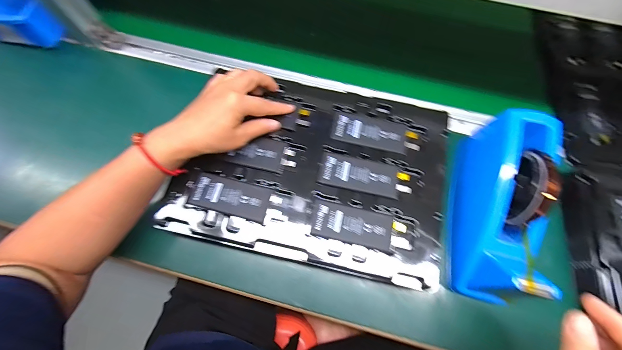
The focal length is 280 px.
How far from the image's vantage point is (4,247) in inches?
10.66

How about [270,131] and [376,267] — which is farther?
[270,131]

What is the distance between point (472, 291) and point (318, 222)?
20.0 cm

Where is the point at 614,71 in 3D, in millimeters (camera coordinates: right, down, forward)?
(499, -170, 462)

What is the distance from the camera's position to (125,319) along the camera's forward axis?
17.45 inches

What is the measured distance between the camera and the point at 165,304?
51.2 centimetres

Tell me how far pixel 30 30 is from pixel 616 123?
91.4cm

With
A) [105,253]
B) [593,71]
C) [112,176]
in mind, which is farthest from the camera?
[593,71]

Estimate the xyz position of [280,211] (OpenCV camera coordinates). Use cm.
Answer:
(-3.7, 4.4, 33.8)

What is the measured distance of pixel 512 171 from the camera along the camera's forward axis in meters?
0.309

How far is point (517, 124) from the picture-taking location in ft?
1.047

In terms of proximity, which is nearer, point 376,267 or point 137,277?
point 376,267

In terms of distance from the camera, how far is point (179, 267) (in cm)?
38.7

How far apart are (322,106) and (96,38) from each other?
39.3 centimetres

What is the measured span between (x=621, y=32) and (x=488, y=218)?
50.1cm

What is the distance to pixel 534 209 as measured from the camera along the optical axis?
28.2 centimetres

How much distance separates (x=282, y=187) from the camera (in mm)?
343

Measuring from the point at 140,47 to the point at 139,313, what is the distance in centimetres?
45.1

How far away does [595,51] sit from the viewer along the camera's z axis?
0.477 metres

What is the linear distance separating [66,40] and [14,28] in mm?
78

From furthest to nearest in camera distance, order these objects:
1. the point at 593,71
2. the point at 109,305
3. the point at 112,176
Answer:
the point at 593,71
the point at 109,305
the point at 112,176

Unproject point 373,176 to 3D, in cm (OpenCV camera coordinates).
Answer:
(7.8, 0.1, 35.1)
